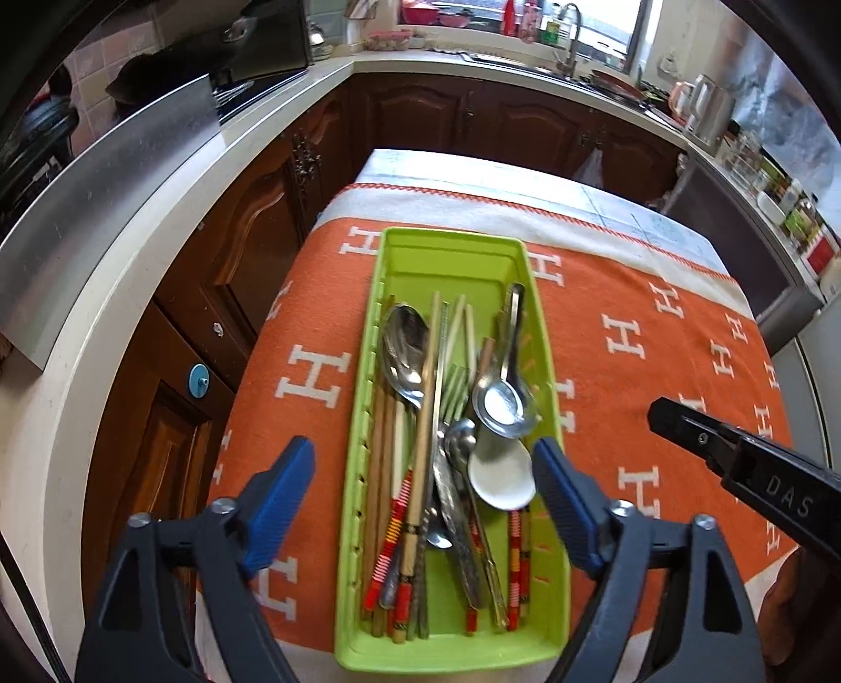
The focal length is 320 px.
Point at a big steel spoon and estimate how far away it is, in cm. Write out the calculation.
Position in the image: (405, 347)
Opposite edges: (399, 395), (407, 306)
Size in pixels = √((407 - 399)² + (395 - 306)²) = 89 px
Actual size ≈ 6.2 cm
Distance = focal length · actual size / size in pixels = 320 · 6.2 / 89 = 22.3 cm
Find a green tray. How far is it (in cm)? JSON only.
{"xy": [518, 273], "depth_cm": 25.4}
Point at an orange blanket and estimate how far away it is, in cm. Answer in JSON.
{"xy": [631, 337], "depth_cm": 26.9}
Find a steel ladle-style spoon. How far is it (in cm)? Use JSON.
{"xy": [502, 405], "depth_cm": 19.8}
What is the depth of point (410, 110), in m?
0.72
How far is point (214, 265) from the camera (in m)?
0.30
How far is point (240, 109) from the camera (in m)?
0.33
